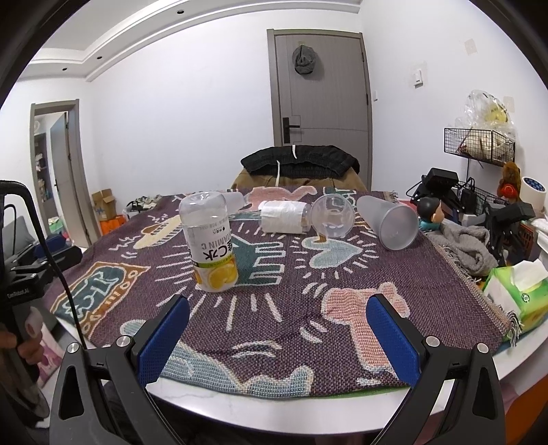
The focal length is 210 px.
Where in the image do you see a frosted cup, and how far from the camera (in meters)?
(390, 219), 0.328 meters

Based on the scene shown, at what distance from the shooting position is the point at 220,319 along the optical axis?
0.235 meters

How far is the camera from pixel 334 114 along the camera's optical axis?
158.2 cm

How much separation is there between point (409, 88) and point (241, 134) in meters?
1.415

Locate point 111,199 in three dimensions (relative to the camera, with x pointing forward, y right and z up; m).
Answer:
(2.017, -2.080, 0.447)

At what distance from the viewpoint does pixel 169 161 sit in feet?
6.068

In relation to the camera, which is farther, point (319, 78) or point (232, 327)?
point (319, 78)

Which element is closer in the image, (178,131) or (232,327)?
(232,327)

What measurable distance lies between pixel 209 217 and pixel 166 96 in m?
2.144

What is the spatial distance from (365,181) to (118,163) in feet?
8.961

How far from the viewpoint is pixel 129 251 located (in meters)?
0.403

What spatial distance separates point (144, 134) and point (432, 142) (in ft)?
8.087

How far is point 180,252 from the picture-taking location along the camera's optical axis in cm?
39.2

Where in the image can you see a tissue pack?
[520, 294]

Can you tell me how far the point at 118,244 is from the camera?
1.406ft

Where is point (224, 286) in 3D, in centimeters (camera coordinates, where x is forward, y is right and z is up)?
(28.0, -7.4, -7.1)

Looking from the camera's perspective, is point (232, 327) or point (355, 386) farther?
point (232, 327)

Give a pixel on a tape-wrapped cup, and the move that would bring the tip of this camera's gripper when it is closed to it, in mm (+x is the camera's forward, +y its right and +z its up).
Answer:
(291, 217), offset (281, 27, 71)

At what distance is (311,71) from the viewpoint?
137.8 cm

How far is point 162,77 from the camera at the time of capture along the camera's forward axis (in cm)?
144.5
